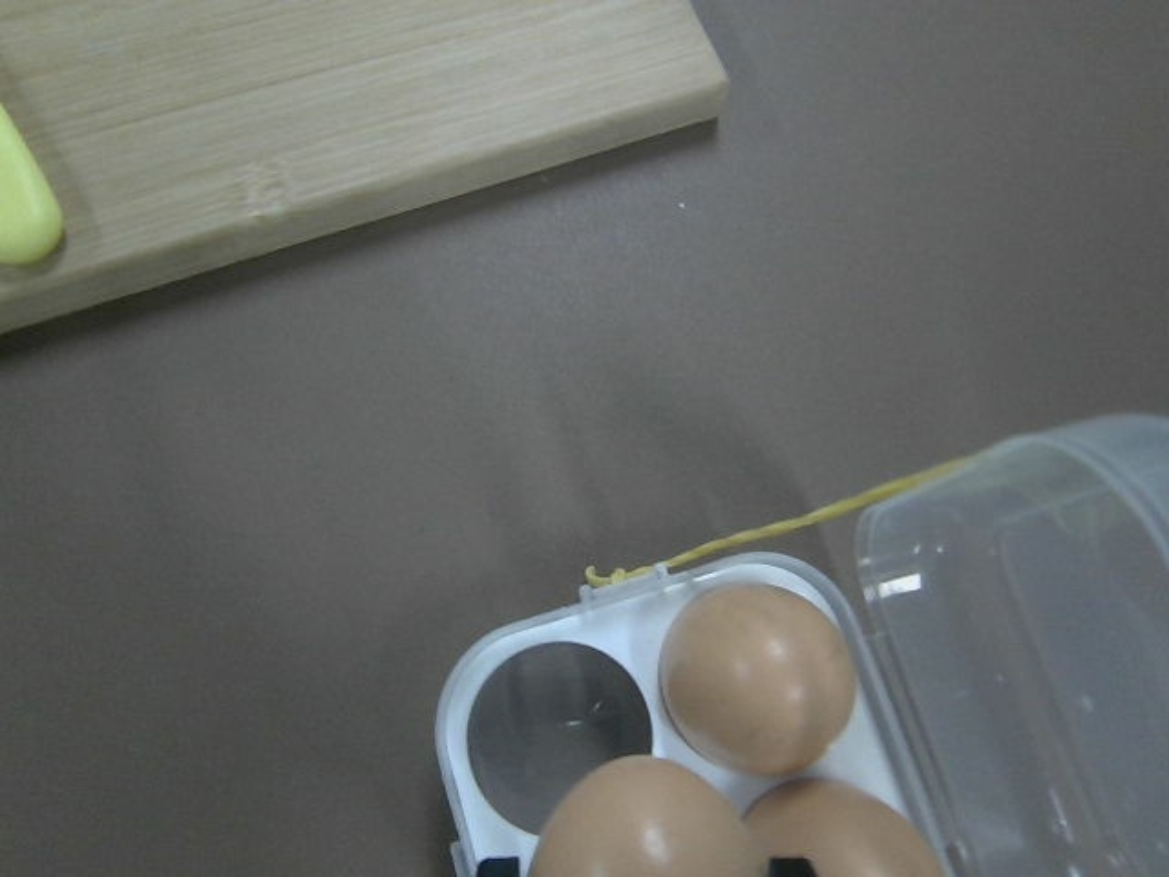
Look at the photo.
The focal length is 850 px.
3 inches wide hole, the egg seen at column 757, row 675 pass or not Yep.
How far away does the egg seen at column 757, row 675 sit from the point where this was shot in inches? Approximately 6.9 inches.
